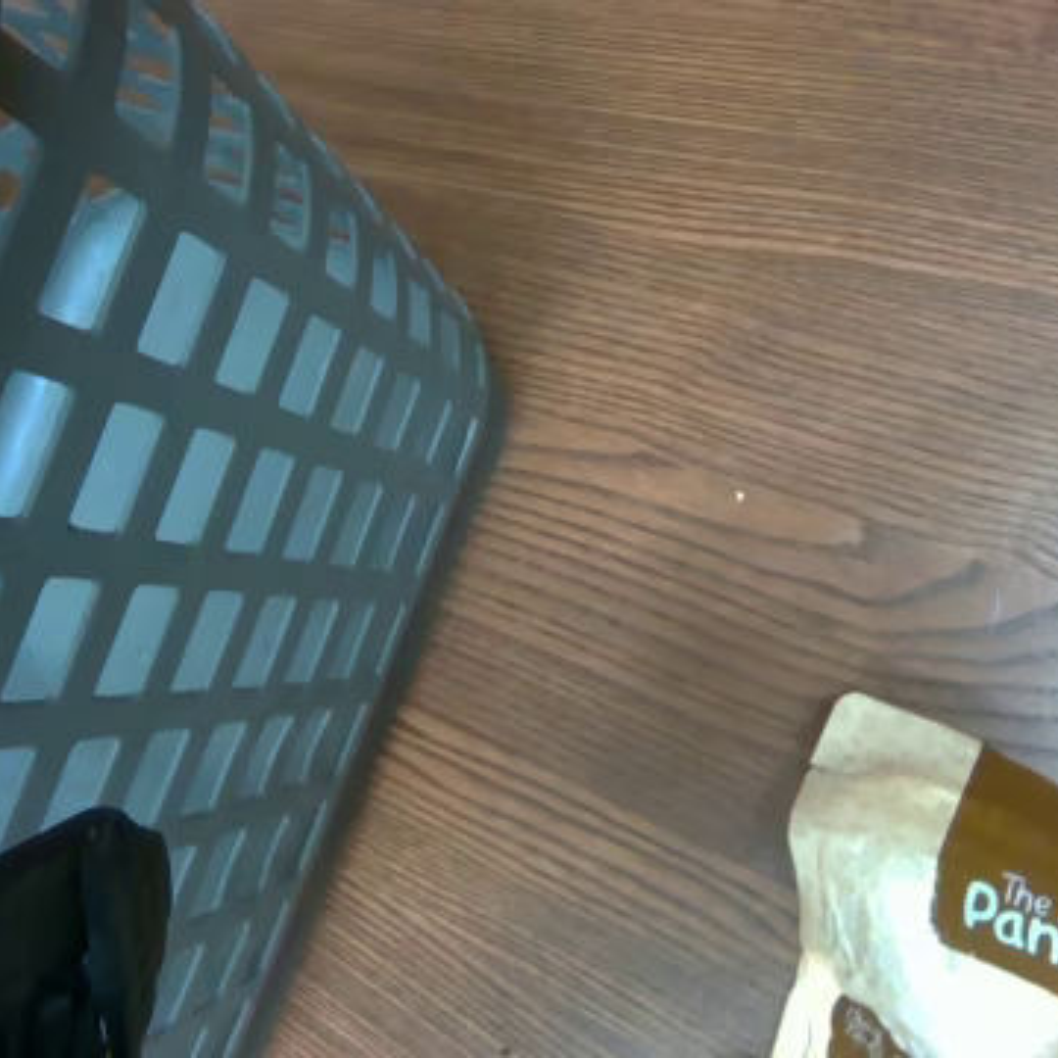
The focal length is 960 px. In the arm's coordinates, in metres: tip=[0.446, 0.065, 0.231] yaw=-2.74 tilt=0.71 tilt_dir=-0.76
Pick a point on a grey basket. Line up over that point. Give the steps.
Grey basket: at (89, 407)
Going straight down, the gripper lands at: (826, 761)
Gap right in the picture: about -0.114 m
Gap up in the picture: about 0.069 m
Picture right, in the arm's axes = (cos(yaw), sin(yaw)) = (cos(-2.74), sin(-2.74)) = (-0.920, -0.391)
Picture up, in the arm's axes = (-sin(yaw), cos(yaw)) = (0.391, -0.920)
Move = gap right * picture right + gap up * picture up = -0.114 * (-0.920, -0.391) + 0.069 * (0.391, -0.920) = (0.132, -0.019) m
New position = tip + move = (0.446, 0.065) + (0.132, -0.019) = (0.578, 0.046) m
Length of the move = sqrt(0.132^2 + (-0.019)^2) = 0.133 m
Lined up before moving (within 0.02 m)? 0.133 >= 0.02, so no
